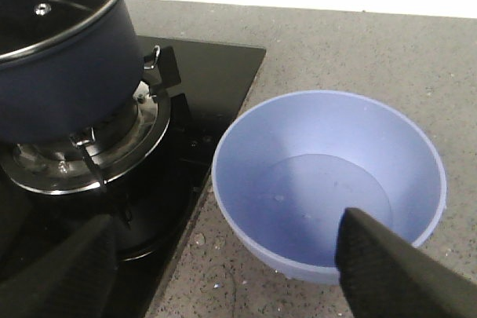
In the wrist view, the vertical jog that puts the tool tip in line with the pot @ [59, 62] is 2.5 cm up.
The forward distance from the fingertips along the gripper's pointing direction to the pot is 16.4 cm.
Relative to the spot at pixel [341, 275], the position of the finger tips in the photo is higher.
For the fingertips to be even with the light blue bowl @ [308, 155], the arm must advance 21.0 cm.
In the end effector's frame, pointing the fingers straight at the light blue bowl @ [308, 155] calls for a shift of 7.3 cm right and 6.4 cm down.
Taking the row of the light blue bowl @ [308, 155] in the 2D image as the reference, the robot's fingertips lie below it.
